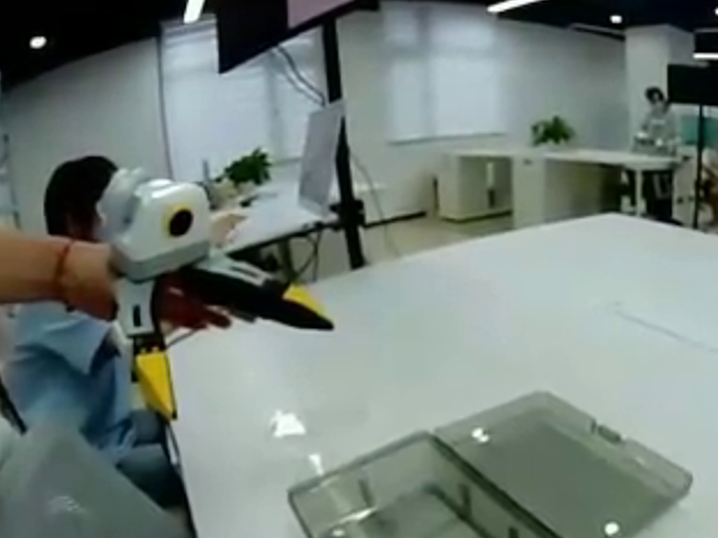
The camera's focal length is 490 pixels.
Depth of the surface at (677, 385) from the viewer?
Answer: The depth is 15.7 inches.
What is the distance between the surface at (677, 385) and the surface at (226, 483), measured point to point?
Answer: Just about 17.6 inches.
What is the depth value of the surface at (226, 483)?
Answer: Maybe 15.6 inches.
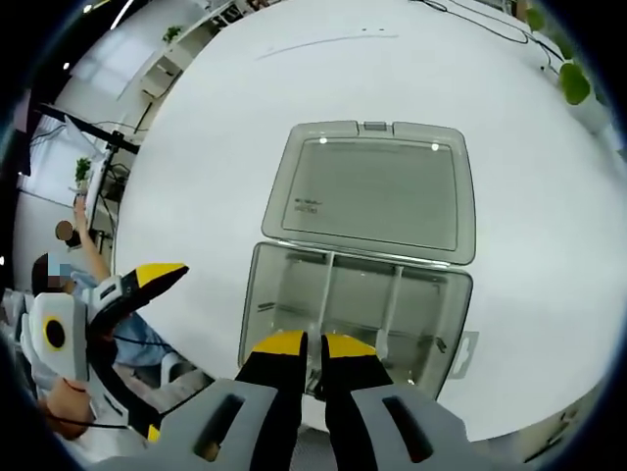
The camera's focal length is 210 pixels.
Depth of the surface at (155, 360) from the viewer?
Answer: The depth is 22.4 inches.
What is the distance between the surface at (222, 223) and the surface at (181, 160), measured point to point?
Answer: Just about 7.7 inches.
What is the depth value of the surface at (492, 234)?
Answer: Maybe 5.2 inches.
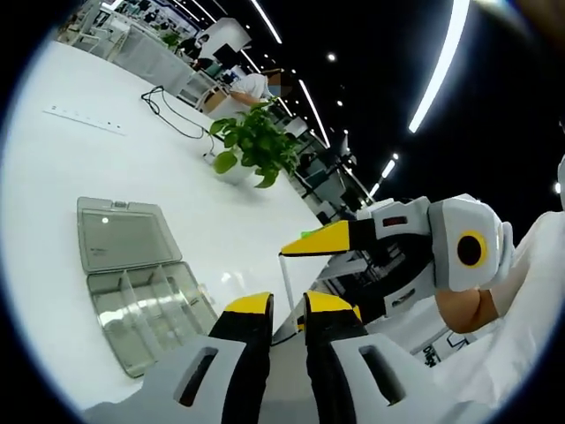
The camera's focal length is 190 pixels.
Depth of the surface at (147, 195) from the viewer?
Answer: The depth is 11.7 inches.
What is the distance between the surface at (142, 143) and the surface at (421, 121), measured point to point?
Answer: Just about 113.1 inches.
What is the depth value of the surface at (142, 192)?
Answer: Maybe 11.3 inches.
